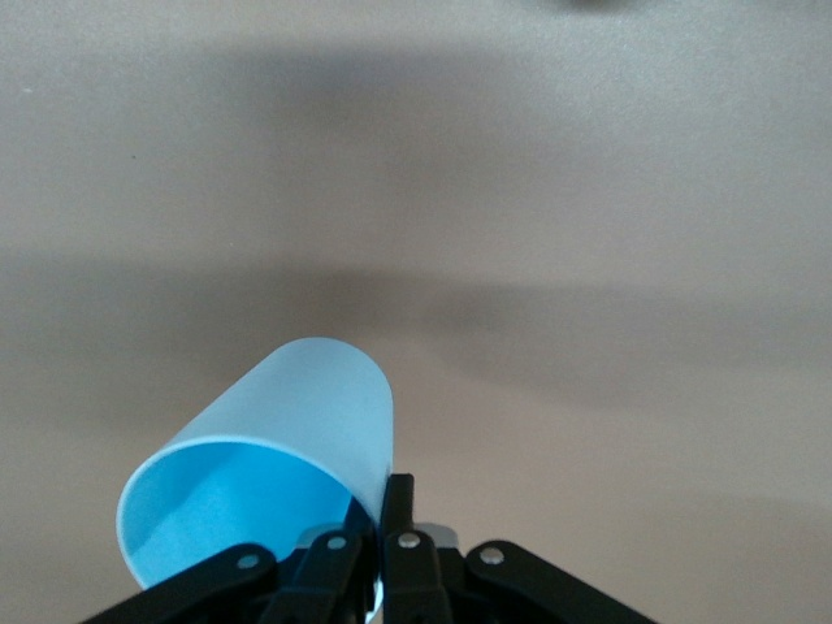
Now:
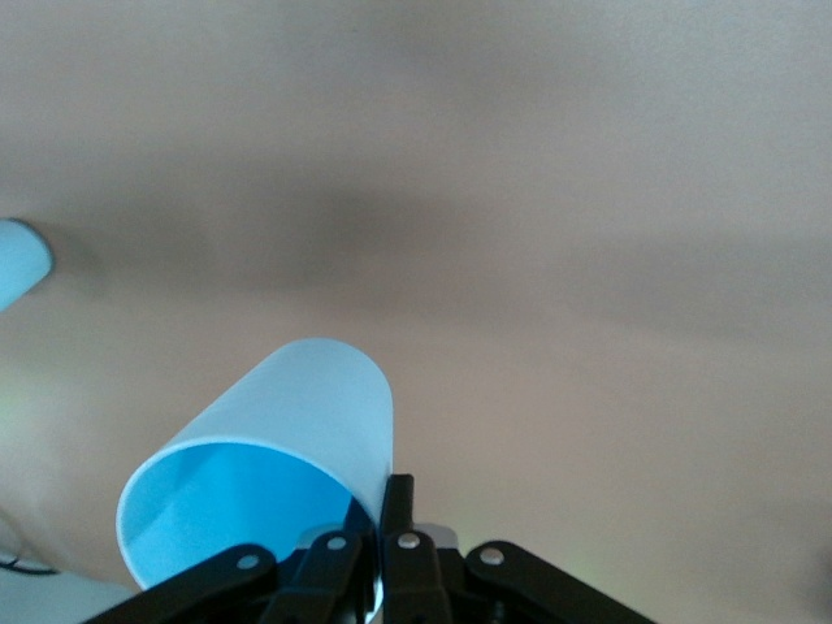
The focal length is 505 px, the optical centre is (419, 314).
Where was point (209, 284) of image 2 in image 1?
[3, 420]
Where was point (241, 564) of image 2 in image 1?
on the gripper
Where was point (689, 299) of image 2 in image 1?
[525, 431]
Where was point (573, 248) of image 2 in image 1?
[398, 382]
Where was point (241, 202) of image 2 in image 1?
[28, 332]
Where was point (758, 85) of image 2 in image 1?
[552, 223]
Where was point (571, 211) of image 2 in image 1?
[388, 344]
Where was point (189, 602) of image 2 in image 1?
on the gripper
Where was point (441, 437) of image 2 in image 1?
hidden
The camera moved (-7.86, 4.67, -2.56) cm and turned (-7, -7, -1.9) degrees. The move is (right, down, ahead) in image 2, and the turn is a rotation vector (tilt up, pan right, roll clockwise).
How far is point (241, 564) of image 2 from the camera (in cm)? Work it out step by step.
Match in image 1: it moves with the camera, so can't triangulate
Depth: about 10.7 cm
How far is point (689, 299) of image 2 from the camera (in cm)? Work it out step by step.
Match in image 1: (525, 431)
Lens distortion: small
Without the rotation = (525, 431) rotated by (7, 7, 1.9) degrees = (585, 375)
Disparity in x = 585 - 689 = -104 px
Pixels from centre = 585 - 419 = 166 px
Depth = (focal length * move right - pixels from centre * move ahead) / disparity = (505 * (-7.86) - 166 * (-2.56)) / (-104) = (-3969.3 - (-424.96)) / (-104) = -3544.34 / (-104) = 34.1 cm
